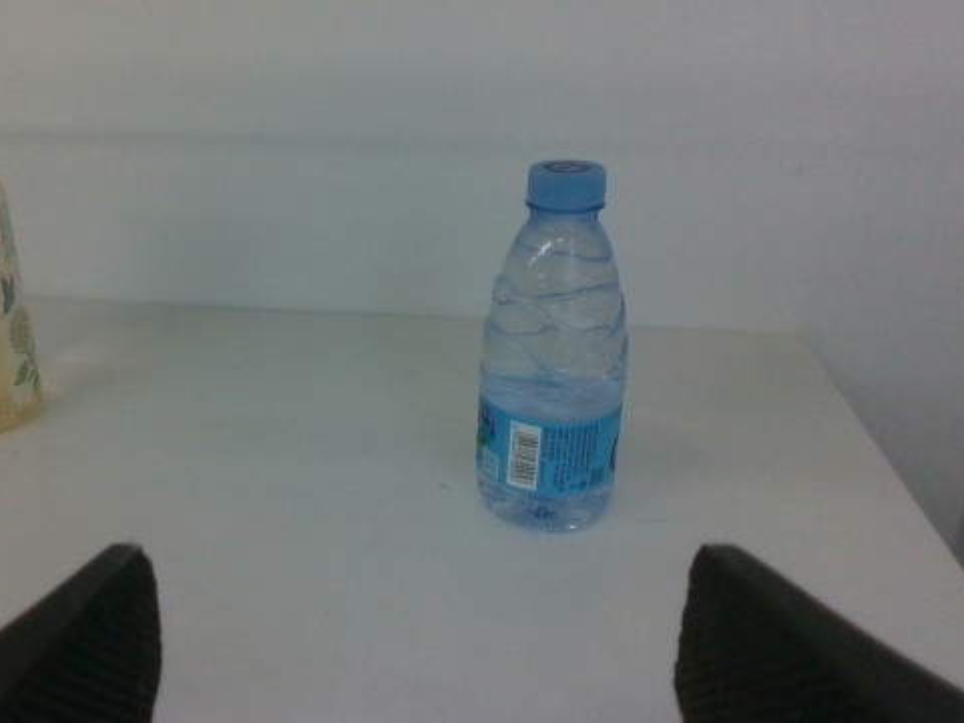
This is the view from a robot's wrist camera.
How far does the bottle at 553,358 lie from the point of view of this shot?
38 centimeters
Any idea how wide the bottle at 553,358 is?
6 centimeters
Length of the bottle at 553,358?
16 centimeters
